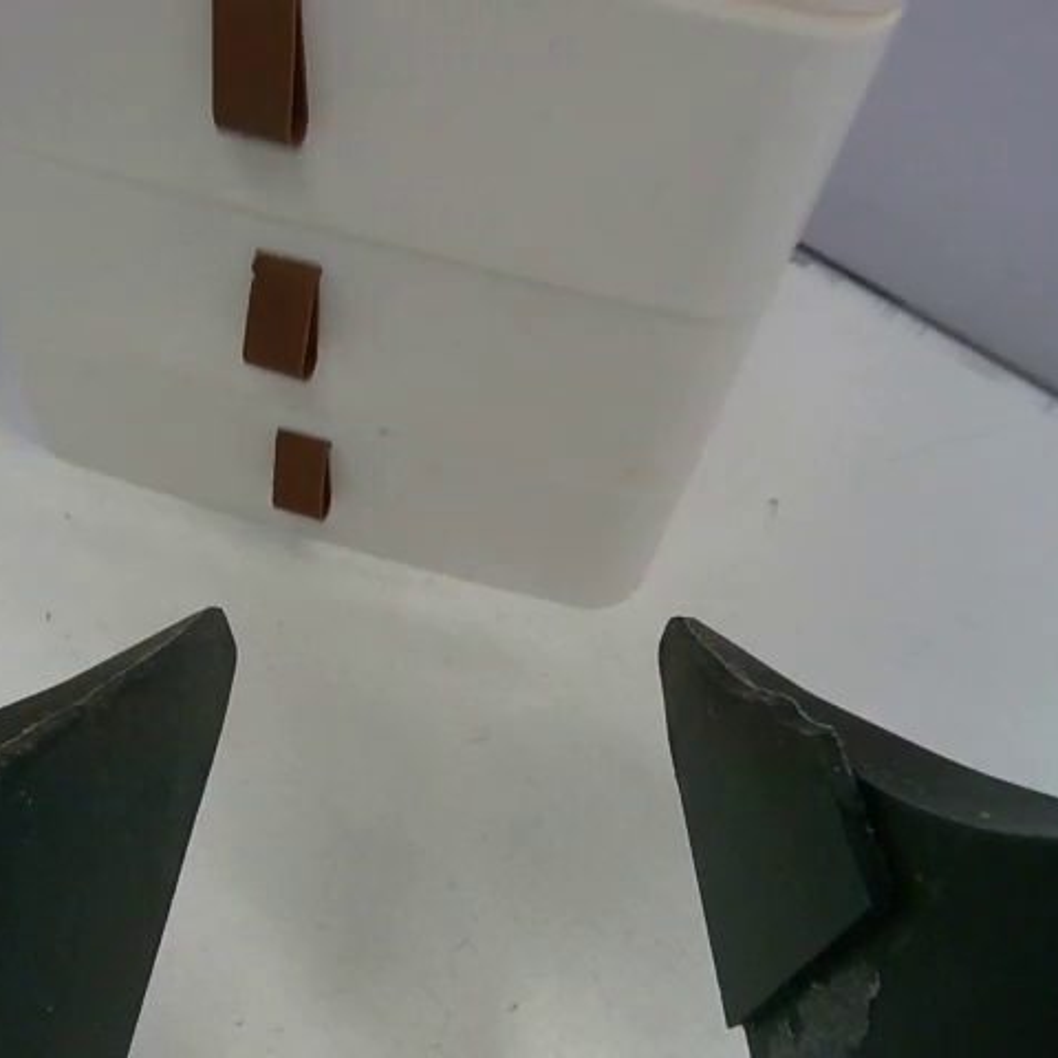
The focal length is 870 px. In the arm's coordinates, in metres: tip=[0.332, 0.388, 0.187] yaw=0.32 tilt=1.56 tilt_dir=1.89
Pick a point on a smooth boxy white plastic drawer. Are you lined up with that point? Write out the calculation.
Smooth boxy white plastic drawer: at (618, 148)
Going straight down, the gripper lands at: (411, 910)
Gap right in the image ≈ 0.036 m
Gap up in the image ≈ 0.117 m
Image right, in the arm's axes = (cos(yaw), sin(yaw)) = (cos(0.32), sin(0.32)) = (0.949, 0.315)
Image up, in the arm's axes = (-sin(yaw), cos(yaw)) = (-0.315, 0.949)
Move = gap right · image right + gap up · image up = 0.036 · (0.949, 0.315) + 0.117 · (-0.315, 0.949) = (-0.003, 0.122) m
New position = tip + move = (0.332, 0.388) + (-0.003, 0.122) = (0.329, 0.510) m
Length of the move = √((-0.003)² + 0.122²) = 0.122 m
Lined up (within 0.02 m)? 0.122 ≥ 0.02, so no
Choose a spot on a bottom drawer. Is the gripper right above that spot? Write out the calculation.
Bottom drawer: at (417, 501)
Going straight down, the gripper lands at: (411, 910)
Gap right in the image ≈ -0.007 m
Gap up in the image ≈ 0.133 m
Image right, in the arm's axes = (cos(yaw), sin(yaw)) = (cos(0.32), sin(0.32)) = (0.949, 0.315)
Image up, in the arm's axes = (-sin(yaw), cos(yaw)) = (-0.315, 0.949)
Move = gap right · image right + gap up · image up = -0.007 · (0.949, 0.315) + 0.133 · (-0.315, 0.949) = (-0.049, 0.124) m
New position = tip + move = (0.332, 0.388) + (-0.049, 0.124) = (0.283, 0.512) m
Length of the move = √((-0.049)² + 0.124²) = 0.133 m
Lined up (within 0.02 m)? 0.133 ≥ 0.02, so no
